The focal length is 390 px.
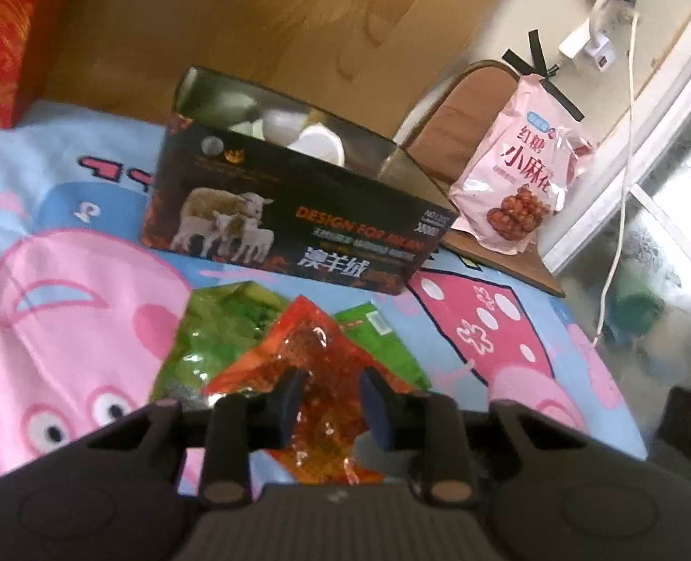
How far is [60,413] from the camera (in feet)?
0.382

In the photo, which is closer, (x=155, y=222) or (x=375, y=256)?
(x=155, y=222)

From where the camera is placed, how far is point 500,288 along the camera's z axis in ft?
1.455

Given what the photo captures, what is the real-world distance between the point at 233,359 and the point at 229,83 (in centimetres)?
21.4

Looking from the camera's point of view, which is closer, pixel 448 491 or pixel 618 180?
pixel 448 491

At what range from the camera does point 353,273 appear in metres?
0.273

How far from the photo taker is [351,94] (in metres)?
0.413

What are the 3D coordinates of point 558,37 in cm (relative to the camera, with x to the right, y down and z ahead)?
(30.3, -34.6, 40.4)

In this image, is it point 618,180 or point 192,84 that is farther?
point 618,180

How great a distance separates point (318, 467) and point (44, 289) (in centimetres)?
15.7

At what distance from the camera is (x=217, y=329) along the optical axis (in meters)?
0.181

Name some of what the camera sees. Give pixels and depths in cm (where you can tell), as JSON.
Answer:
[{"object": "wooden headboard", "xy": [277, 0], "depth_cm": 29.8}, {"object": "brown cushion", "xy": [473, 98], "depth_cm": 44.3}, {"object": "white cable", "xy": [627, 149]}, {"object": "red-orange snack packet", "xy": [313, 371]}, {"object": "black cardboard box", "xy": [297, 222], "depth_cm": 22.6}, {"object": "cartoon blanket", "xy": [44, 294], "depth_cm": 14.5}]

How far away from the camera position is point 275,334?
185 millimetres

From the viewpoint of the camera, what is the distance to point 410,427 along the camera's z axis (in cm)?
9.5

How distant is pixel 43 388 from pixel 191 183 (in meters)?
0.125

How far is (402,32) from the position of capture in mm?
354

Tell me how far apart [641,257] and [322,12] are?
26.47 inches

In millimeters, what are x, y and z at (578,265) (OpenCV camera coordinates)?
(476, -32, 682)
